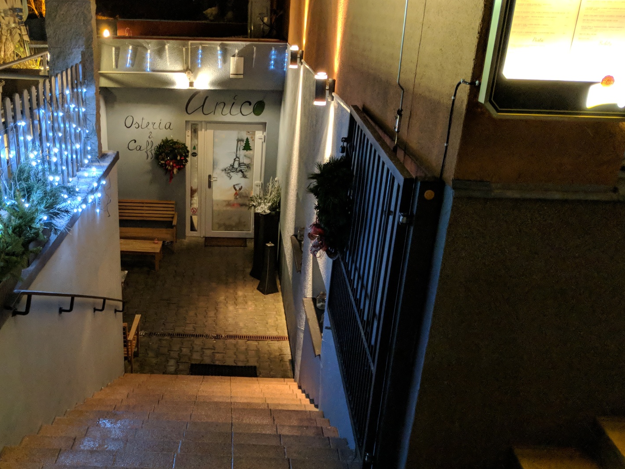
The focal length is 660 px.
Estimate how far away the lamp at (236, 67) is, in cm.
1028.9
